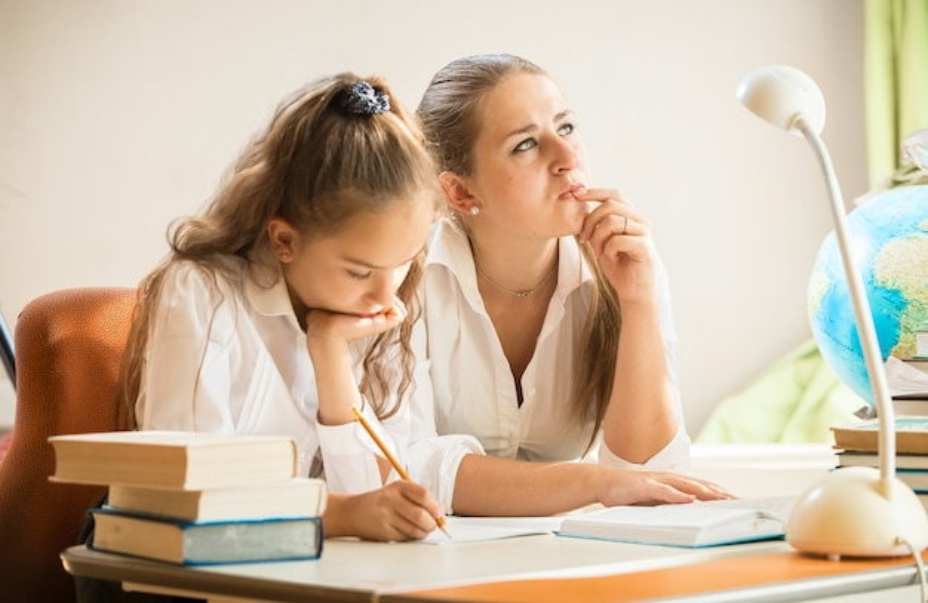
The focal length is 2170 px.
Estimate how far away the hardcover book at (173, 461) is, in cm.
210.4
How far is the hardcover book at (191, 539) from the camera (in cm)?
210.6
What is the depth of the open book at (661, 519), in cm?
227.7
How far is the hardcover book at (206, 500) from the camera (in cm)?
211.8
